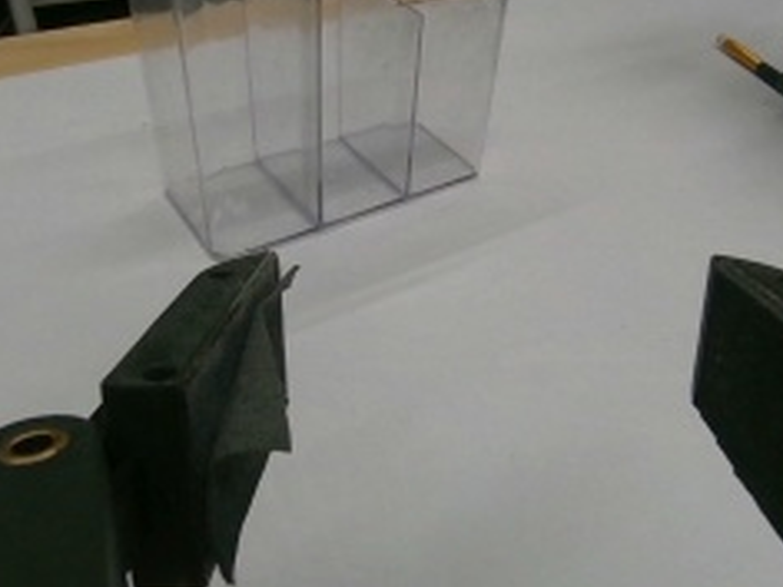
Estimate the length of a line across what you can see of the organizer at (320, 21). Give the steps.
Real size: about 13.2 cm
Opposite edges: (150, 96), (499, 35)
Size in pixels = sqrt((499 - 150)^2 + (96 - 35)^2) = 354 px
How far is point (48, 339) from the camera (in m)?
0.231
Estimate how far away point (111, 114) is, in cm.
34.4
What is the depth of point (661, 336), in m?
0.257
